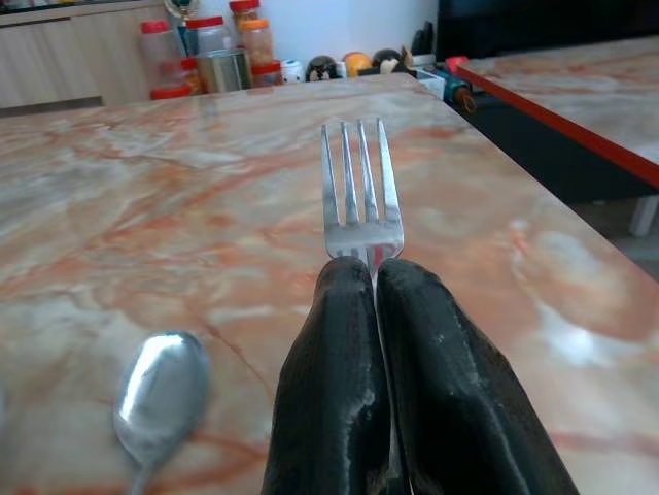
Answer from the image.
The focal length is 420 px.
### What distance separates the fork at (365,237) from the camera?
5.0 inches.

### Judging from the image, how far is the surface at (100,438) from the fork at (365,237)?
6.0 inches.

### i need the depth for the surface at (417,273)
3.2 inches.

### How far does the camera sit from the surface at (18,310)?
10.6 inches.

